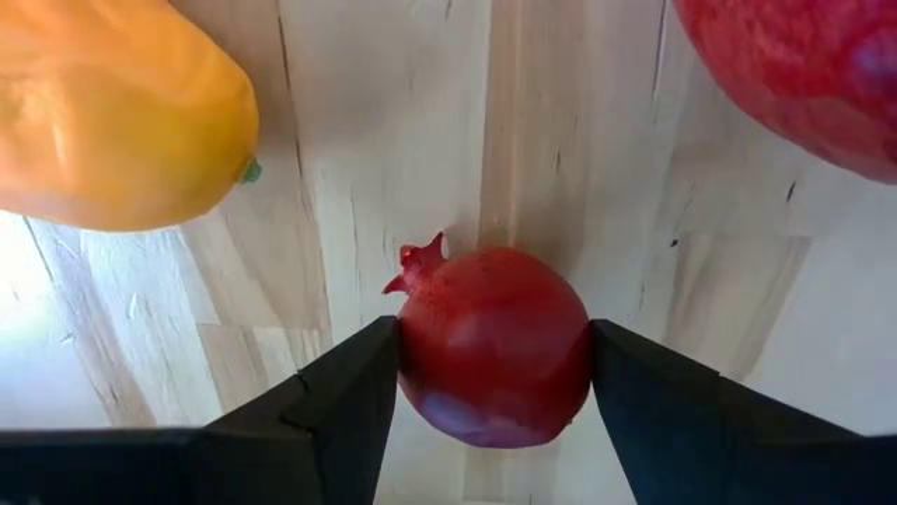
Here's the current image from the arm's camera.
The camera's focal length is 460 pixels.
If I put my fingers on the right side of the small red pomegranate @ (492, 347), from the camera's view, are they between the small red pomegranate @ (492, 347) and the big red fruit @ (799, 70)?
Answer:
yes
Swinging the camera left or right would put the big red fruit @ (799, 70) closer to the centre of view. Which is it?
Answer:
right
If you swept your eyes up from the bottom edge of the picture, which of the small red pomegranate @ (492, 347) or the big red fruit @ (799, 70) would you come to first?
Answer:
the small red pomegranate
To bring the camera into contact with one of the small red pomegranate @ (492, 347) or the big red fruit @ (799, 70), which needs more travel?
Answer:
the small red pomegranate
